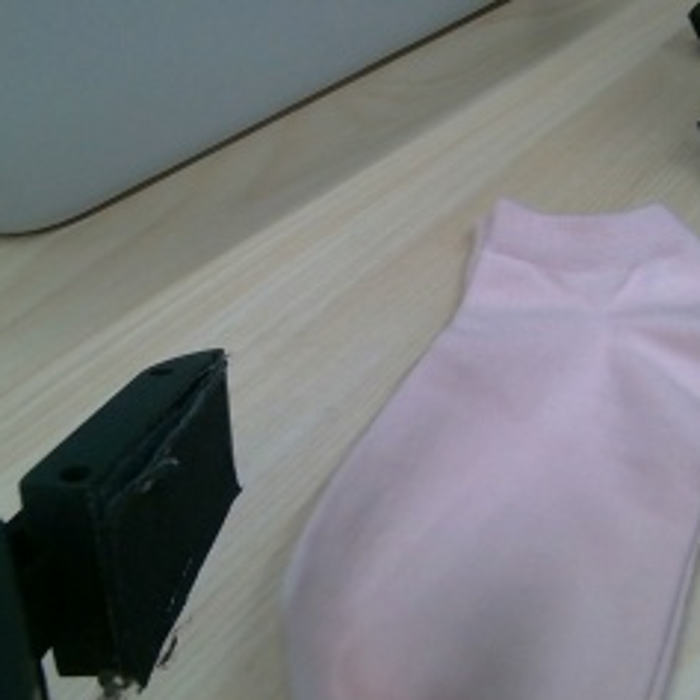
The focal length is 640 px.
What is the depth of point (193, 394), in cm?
8.6
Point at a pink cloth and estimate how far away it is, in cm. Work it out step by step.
Location: (488, 574)
Endpoints: (380, 415), (692, 549)
Apparent size = √((692 − 380)² + (549 − 415)²) = 340 px
Actual size ≈ 8.5 cm
Distance from the camera = focal length × actual size / apparent size = 640 × 8.5 / 340 = 16.0 cm
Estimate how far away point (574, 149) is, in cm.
24.7
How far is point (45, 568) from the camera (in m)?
0.066
